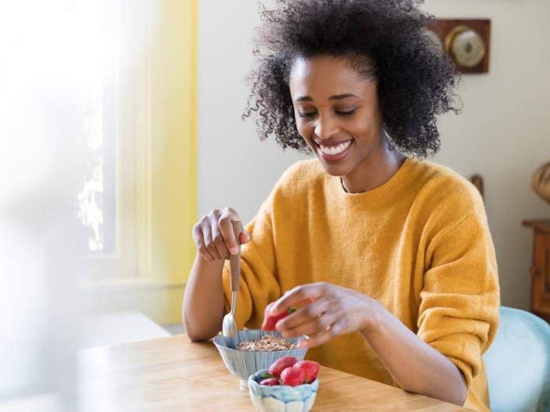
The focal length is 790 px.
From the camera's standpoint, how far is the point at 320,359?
1.46 meters

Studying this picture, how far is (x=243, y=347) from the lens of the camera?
111 cm

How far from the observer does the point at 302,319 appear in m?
0.91

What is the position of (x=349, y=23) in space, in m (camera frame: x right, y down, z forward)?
(0.13, -0.31, 1.35)

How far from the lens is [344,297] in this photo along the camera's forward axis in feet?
3.32

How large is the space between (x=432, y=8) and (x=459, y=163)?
1.82 feet

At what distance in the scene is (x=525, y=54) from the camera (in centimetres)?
286

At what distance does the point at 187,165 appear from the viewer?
1.08 feet

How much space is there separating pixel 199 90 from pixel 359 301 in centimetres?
139

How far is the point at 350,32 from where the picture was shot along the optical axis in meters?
1.34

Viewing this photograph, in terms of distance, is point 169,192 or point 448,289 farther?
point 448,289

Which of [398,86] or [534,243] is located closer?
[398,86]

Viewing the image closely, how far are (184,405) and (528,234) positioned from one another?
2269 millimetres

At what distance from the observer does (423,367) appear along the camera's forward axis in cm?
111

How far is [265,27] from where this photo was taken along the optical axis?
4.94ft

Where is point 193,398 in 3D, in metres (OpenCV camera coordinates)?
(-0.11, 0.26, 1.06)

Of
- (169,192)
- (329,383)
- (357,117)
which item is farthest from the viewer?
(357,117)

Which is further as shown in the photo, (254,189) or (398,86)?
(254,189)

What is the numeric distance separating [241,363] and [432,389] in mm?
281

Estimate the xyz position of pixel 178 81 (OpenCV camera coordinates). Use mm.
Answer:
(-45, -58, 369)

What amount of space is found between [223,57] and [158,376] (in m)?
1.35

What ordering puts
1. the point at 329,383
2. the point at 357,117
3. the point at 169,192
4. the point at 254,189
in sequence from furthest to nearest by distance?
the point at 254,189
the point at 357,117
the point at 329,383
the point at 169,192

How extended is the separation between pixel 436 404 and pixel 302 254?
0.56m
